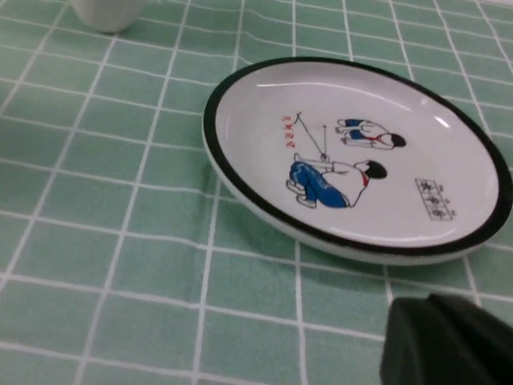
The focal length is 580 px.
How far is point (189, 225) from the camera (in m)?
0.329
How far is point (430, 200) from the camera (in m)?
0.368
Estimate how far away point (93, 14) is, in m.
0.451
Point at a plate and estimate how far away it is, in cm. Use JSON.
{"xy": [352, 157], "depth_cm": 38.7}
